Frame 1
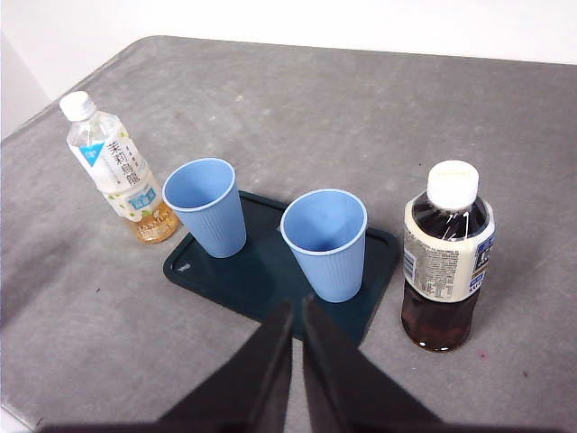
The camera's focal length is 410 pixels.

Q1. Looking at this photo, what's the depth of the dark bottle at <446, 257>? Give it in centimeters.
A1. 28.1 centimeters, roughly.

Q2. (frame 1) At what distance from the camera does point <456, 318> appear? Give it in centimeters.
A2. Around 34.6 centimeters.

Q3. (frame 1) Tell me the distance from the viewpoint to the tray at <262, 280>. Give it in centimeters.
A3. 48.0 centimeters from the camera.

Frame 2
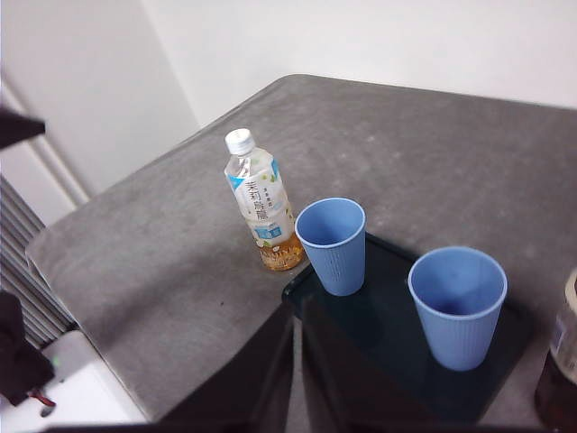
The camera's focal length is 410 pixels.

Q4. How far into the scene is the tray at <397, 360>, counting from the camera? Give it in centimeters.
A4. Somewhere near 44.0 centimeters.

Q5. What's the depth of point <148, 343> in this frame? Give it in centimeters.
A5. About 54.2 centimeters.

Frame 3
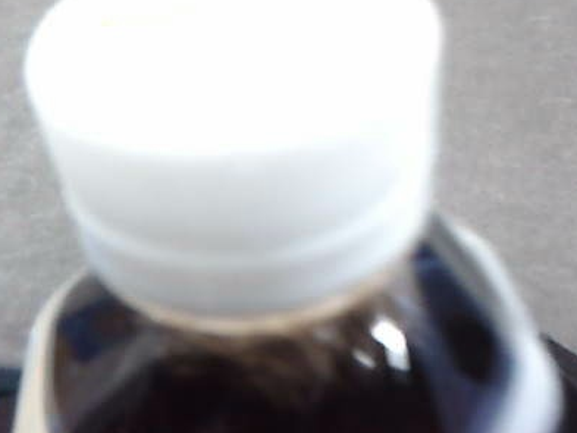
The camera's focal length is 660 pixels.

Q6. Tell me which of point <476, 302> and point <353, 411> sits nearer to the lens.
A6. Point <353, 411> is closer to the camera.

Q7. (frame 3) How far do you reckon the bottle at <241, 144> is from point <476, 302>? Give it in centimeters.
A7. It's about 17.4 centimeters.

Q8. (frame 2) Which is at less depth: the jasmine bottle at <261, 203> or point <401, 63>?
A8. Going with the jasmine bottle at <261, 203>.

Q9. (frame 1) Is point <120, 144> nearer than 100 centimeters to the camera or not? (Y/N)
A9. Y.

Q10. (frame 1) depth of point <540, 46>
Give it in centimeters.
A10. It's about 64.7 centimeters away.

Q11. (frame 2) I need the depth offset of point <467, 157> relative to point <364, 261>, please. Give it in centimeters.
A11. Looks like 15.2 centimeters.

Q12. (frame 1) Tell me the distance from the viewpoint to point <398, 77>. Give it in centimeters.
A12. I'd estimate 70.3 centimeters.

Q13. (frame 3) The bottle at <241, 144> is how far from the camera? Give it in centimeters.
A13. The depth is 11.6 centimeters.

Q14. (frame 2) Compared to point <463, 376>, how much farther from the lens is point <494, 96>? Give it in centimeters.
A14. 35.5 centimeters behind.

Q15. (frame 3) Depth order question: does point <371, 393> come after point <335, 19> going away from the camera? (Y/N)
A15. N.

